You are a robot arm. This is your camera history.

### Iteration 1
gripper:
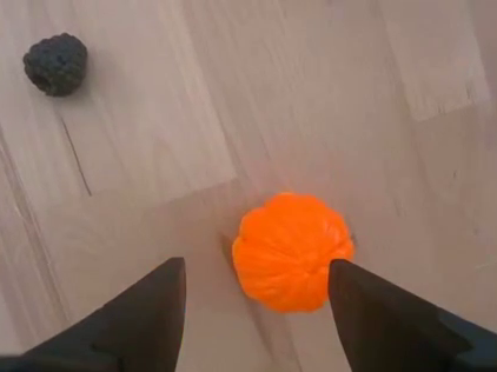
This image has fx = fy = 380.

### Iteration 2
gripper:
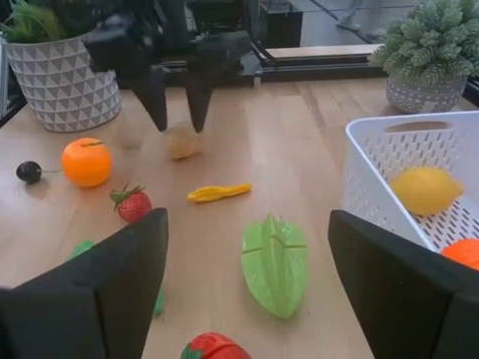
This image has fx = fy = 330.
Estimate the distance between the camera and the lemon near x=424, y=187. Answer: 28.0 centimeters.
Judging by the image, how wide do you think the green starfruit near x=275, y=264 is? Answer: 4.6 centimeters.
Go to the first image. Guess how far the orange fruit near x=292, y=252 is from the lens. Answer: 15.2 centimeters.
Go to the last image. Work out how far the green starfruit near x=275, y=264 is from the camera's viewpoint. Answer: 23.0 centimeters.
